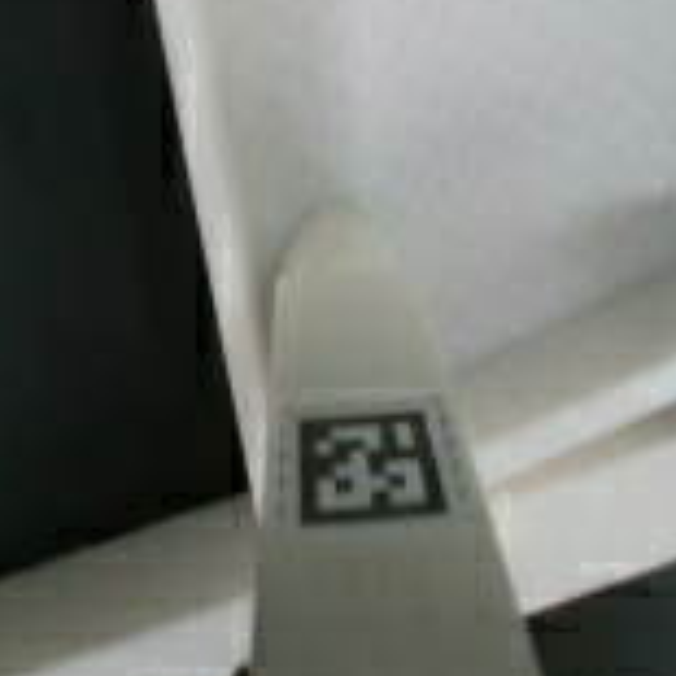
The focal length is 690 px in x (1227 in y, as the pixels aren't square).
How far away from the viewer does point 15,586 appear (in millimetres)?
189

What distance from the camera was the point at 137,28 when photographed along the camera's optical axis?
0.167m

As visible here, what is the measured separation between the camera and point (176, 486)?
191 mm

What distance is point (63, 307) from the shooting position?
17.8cm

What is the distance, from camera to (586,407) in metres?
0.170

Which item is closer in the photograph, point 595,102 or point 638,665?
point 595,102

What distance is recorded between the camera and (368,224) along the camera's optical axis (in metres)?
0.175

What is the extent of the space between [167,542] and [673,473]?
132mm

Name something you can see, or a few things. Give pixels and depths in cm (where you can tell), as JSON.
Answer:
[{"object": "leg", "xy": [377, 468]}, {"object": "panel", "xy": [503, 119], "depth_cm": 17.7}]

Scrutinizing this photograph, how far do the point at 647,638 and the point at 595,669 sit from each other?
0.017 meters

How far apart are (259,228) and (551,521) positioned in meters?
0.084

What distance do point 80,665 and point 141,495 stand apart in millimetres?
33

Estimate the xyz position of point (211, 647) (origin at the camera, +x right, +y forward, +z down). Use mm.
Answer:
(-31, 169, 43)

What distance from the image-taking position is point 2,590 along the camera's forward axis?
7.40 inches

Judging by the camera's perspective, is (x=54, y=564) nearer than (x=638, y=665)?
Yes

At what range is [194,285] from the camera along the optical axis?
0.180 meters

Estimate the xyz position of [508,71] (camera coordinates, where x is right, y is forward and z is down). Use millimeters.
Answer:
(43, 174, -38)

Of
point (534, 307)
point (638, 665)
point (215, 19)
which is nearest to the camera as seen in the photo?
point (215, 19)
